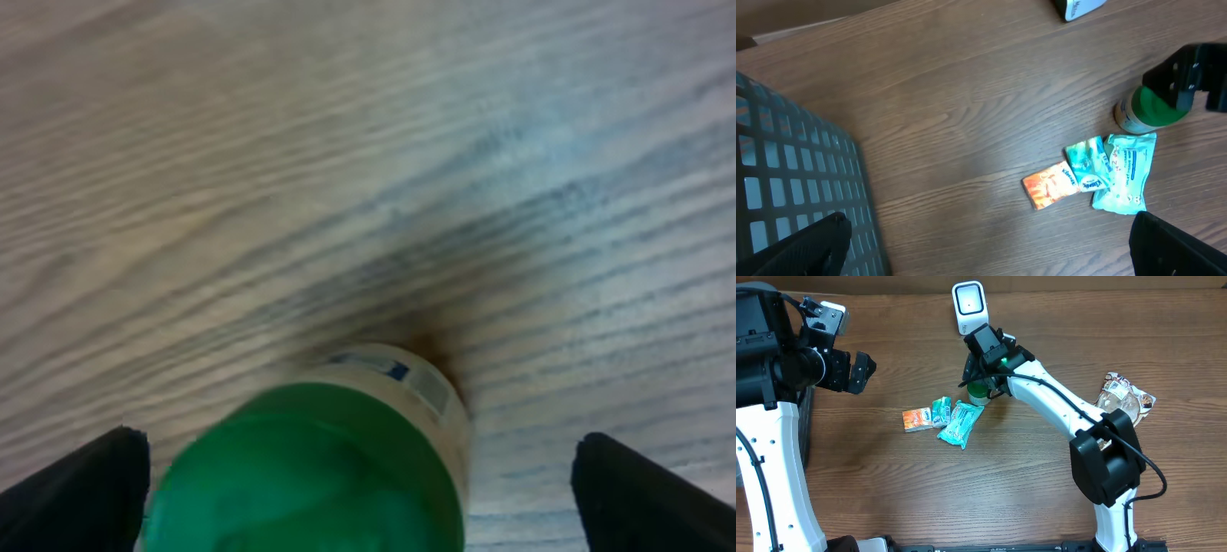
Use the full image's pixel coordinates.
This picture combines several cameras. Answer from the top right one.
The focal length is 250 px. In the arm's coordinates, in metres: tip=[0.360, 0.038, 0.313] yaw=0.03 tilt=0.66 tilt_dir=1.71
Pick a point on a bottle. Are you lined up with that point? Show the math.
Bottle: at (1146, 109)
Going straight down, the gripper lands at: (998, 197)
Gap right in the picture ≈ 0.197 m
Gap up in the picture ≈ 0.117 m
Picture right, in the arm's axes = (cos(yaw), sin(yaw)) = (cos(0.03), sin(0.03)) = (1.000, 0.030)
Picture up, in the arm's axes = (-sin(yaw), cos(yaw)) = (-0.030, 1.000)
Move = gap right × picture right + gap up × picture up = 0.197 × (1.000, 0.030) + 0.117 × (-0.030, 1.000) = (0.193, 0.123) m
New position = tip + move = (0.360, 0.038) + (0.193, 0.123) = (0.553, 0.161) m
Length of the move = √(0.193² + 0.123²) = 0.229 m
Lined up (within 0.02 m)? 0.229 ≥ 0.02, so no
